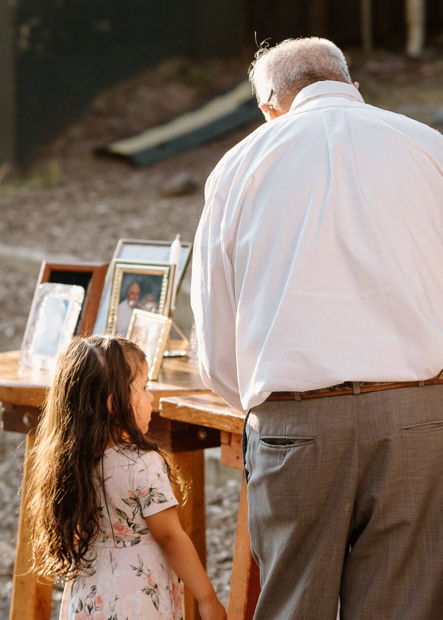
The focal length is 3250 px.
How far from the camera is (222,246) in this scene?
6.78 meters

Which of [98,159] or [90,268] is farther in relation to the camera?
[98,159]

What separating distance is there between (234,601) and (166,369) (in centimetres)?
113

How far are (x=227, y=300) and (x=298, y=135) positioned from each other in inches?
17.9

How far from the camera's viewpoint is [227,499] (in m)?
12.5

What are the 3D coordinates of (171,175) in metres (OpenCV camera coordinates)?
(-0.30, -0.82, 19.89)

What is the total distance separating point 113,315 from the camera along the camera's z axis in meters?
8.91

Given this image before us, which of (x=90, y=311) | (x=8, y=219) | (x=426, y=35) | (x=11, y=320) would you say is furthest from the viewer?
(x=426, y=35)

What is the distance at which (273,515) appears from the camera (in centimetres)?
667

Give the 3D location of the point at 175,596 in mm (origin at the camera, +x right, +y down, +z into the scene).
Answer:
(-105, 653, 7407)

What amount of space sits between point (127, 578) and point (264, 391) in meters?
0.89

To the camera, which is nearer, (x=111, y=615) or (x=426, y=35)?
(x=111, y=615)

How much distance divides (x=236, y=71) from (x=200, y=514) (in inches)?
549

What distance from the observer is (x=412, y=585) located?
6.67 meters

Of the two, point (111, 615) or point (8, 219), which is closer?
point (111, 615)

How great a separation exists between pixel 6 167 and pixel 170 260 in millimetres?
12461

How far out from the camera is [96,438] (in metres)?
7.13

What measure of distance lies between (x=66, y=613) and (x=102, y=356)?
0.64 meters

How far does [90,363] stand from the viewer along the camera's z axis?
713 cm

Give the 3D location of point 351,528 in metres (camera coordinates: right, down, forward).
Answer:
(0.27, 0.45, 6.73)

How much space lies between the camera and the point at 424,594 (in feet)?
21.8

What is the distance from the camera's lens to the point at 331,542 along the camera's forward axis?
6.63m

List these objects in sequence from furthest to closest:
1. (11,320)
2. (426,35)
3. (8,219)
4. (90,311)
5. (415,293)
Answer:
(426,35) > (8,219) > (11,320) > (90,311) > (415,293)
